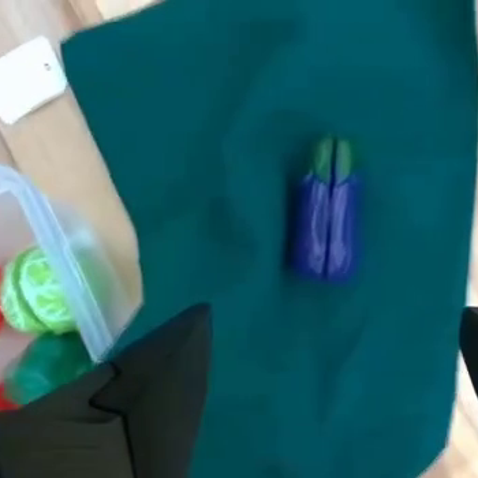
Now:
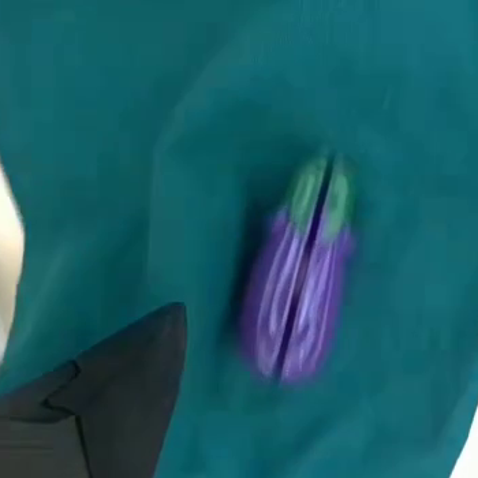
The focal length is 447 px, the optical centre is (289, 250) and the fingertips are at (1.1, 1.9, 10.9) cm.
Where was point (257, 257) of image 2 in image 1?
[298, 211]
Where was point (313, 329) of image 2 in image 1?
[343, 243]
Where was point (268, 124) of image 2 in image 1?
[291, 124]
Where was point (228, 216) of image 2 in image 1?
[275, 186]
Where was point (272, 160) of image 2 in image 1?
[296, 146]
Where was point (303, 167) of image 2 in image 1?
[318, 145]
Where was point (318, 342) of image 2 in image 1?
[348, 253]
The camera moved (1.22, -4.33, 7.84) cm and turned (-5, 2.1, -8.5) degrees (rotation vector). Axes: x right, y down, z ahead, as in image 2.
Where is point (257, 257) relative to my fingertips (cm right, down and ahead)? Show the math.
In image 1: (298, 211)
Lens distortion: small
Without the rotation = (298, 211) rotated by (5, -2.1, 8.5) degrees = (290, 172)
Disparity in y = 172 - 257 = -85 px
Pixels from centre = 172 - 250 = -78 px
Depth = (focal length · move down - pixels from centre · move ahead) / disparity = (447 · (-4.33) - (-78) · 7.84) / (-85) = (-1935.51 - (-611.52)) / (-85) = -1323.99 / (-85) = 15.6 cm
Right of the camera = (x - centre x) · depth / focal length = (257 - 289) · 15.6 / 447 = -1.1 cm
Down from the camera = (y - centre y) · depth / focal length = (257 - 250) · 15.6 / 447 = 0.2 cm
From the fingertips = (right, down, depth) - fingertips = (-1.1, 0.2, 15.6) - (1.1, 1.9, 10.9) = (-2.2, -1.7, 4.7) cm
If I closed now, would that point be between the fingertips? no
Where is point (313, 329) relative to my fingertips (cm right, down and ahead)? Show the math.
In image 1: (343, 243)
Lens distortion: small
Without the rotation = (343, 243) rotated by (5, -2.1, 8.5) degrees = (330, 211)
Disparity in y = 211 - 329 = -118 px
Pixels from centre = 211 - 250 = -39 px
Depth = (focal length · move down - pixels from centre · move ahead) / disparity = (447 · (-4.33) - (-39) · 7.84) / (-118) = (-1935.51 - (-305.76)) / (-118) = -1629.75 / (-118) = 13.8 cm
Right of the camera = (x - centre x) · depth / focal length = (313 - 289) · 13.8 / 447 = 0.7 cm
Down from the camera = (y - centre y) · depth / focal length = (329 - 250) · 13.8 / 447 = 2.4 cm
From the fingertips = (right, down, depth) - fingertips = (0.7, 2.4, 13.8) - (1.1, 1.9, 10.9) = (-0.4, 0.5, 2.9) cm
If I closed now, would that point be between the fingertips? no
